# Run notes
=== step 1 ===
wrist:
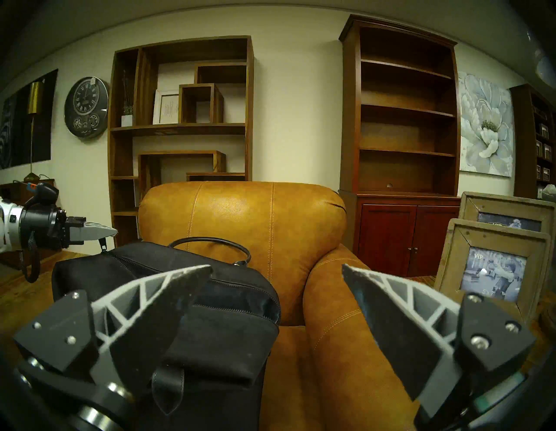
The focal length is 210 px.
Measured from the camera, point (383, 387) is twenty-seven centimetres away.
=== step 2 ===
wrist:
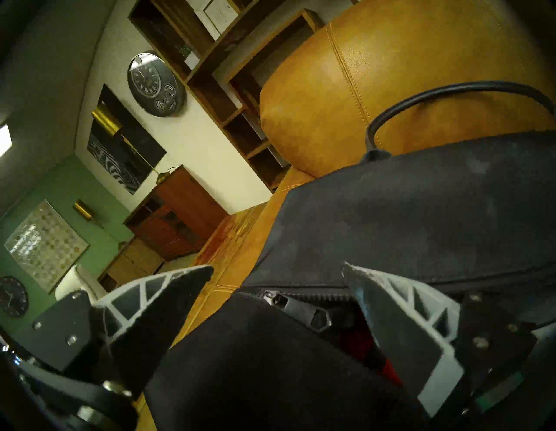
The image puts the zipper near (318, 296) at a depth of twelve centimetres.
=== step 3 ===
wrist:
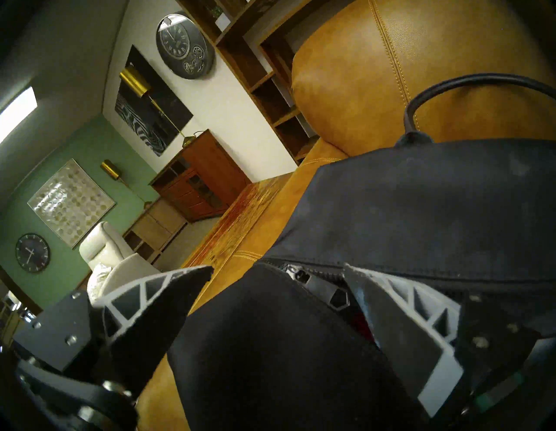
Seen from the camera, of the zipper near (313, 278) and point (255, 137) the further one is point (255, 137).
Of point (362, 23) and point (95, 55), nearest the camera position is point (362, 23).
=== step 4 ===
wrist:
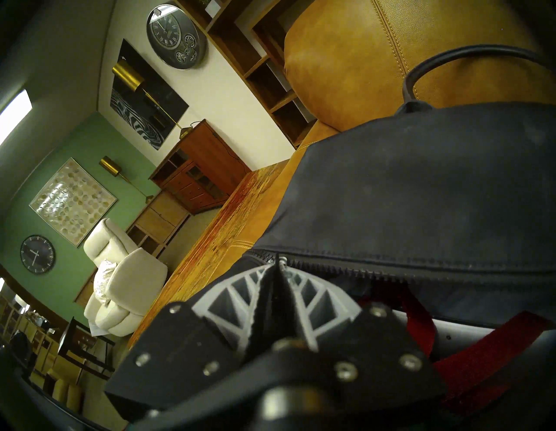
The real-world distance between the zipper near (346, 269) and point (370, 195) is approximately four centimetres.
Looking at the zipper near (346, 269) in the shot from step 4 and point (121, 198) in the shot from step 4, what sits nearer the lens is the zipper near (346, 269) in the shot from step 4.
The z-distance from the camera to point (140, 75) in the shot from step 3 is one hundred ninety-four centimetres.
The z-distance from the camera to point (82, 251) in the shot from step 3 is two hundred centimetres.
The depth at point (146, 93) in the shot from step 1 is one hundred fifty-five centimetres.
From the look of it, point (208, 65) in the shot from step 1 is one hundred forty centimetres from the camera.
